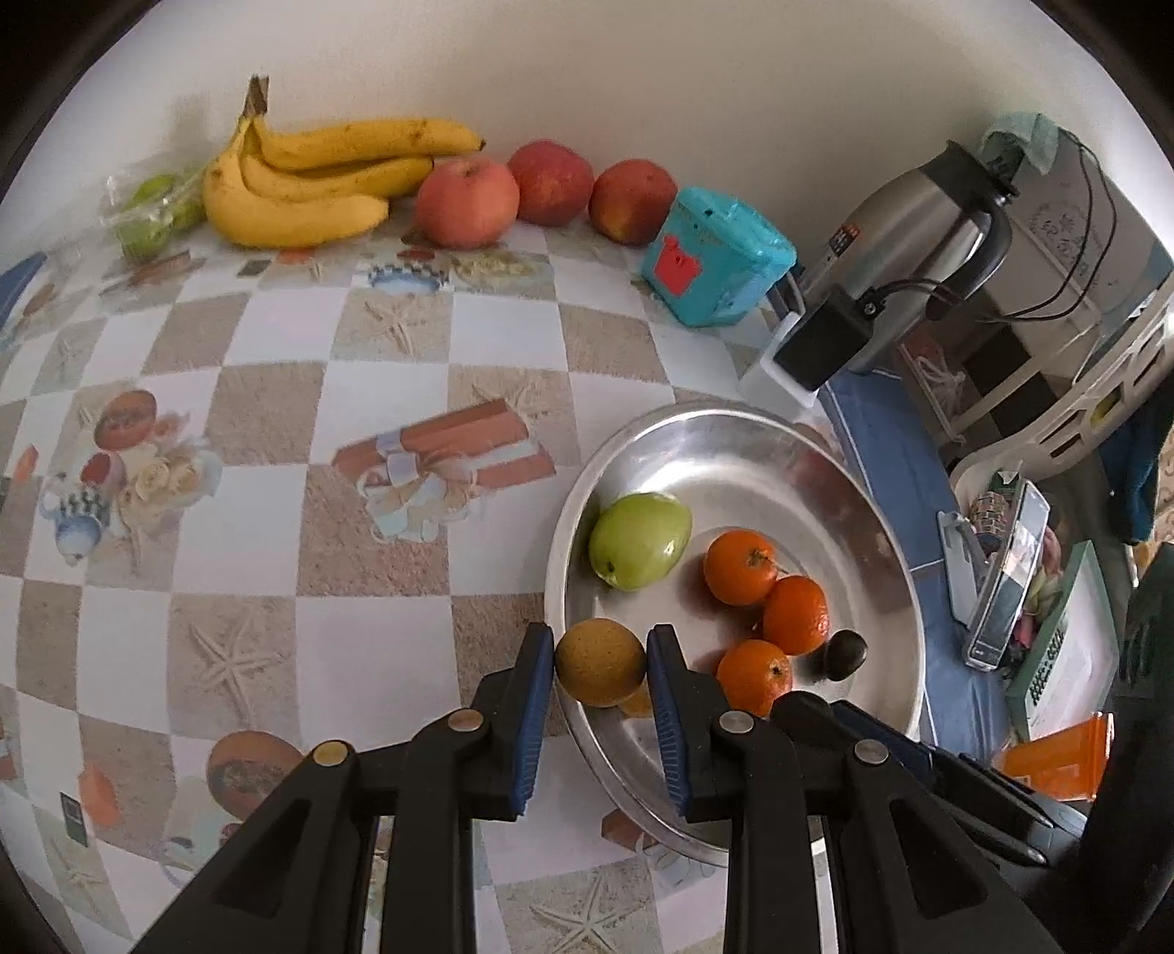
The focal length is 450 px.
With fake shallow focus locked on the nearest part of the scene, which of the kettle at x=890, y=246 or the orange at x=797, y=604 would look crisper?
the orange
If the kettle at x=890, y=246 must end up exactly halfway across the photo, which way does it travel, right or left?
left
In a horizontally flipped copy of this image, which side of the kettle at x=890, y=246 would the green fruit at x=642, y=534 be on, left or right?
right
